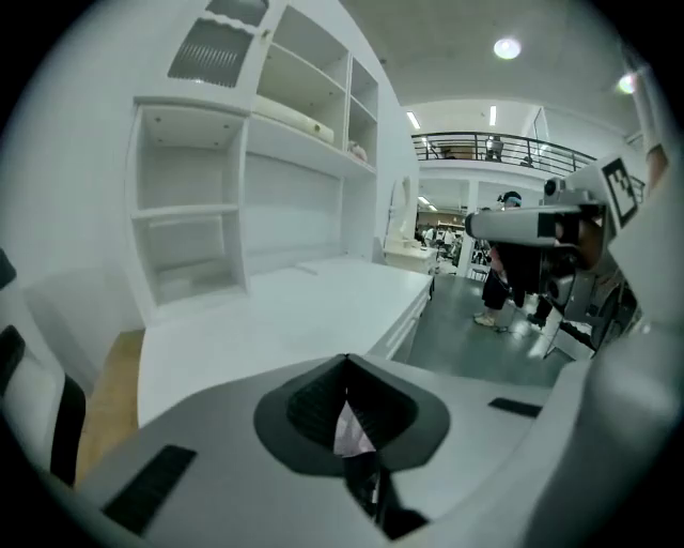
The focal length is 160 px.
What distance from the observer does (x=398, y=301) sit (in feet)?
1.560

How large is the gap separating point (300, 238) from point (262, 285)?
0.378 meters

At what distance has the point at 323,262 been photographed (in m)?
0.870

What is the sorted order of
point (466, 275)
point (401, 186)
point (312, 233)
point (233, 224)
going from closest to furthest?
point (233, 224)
point (312, 233)
point (401, 186)
point (466, 275)

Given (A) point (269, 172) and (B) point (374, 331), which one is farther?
(A) point (269, 172)

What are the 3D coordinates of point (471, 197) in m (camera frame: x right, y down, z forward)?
(2.931, -1.774, 2.890)

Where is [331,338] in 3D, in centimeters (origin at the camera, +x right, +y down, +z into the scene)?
(-2.2, 12.5, 30.3)

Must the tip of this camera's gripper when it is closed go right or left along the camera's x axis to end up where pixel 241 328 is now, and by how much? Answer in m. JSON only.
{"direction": "left", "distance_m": 0.225}

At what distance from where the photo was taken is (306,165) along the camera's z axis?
0.696 meters

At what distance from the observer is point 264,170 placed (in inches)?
22.69

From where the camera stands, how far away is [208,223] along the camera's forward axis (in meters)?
0.467

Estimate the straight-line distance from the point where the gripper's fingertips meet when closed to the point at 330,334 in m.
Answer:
0.219

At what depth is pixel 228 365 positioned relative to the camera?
0.686 feet

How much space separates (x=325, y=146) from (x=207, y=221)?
1.660 feet

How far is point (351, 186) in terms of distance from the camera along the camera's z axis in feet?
3.037

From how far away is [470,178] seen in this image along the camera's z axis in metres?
2.783

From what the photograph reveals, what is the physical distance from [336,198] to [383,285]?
2.138 feet

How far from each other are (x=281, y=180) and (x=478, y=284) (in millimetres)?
4252

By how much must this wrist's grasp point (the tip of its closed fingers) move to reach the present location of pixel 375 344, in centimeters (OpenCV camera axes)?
(5.6, 8.2, 18.9)

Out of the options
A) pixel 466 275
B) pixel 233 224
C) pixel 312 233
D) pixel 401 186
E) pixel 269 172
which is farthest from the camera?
pixel 466 275

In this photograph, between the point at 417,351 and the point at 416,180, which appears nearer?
the point at 417,351

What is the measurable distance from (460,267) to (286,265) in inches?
162.19

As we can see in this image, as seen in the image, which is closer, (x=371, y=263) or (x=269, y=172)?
(x=269, y=172)

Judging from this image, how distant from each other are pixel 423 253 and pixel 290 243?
139.0 cm

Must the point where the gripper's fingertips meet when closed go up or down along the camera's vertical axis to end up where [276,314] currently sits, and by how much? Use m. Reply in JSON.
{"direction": "down", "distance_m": 0.040}

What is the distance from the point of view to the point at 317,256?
3.048ft

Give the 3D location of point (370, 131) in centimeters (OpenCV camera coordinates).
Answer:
(15.2, -80.7, 71.9)
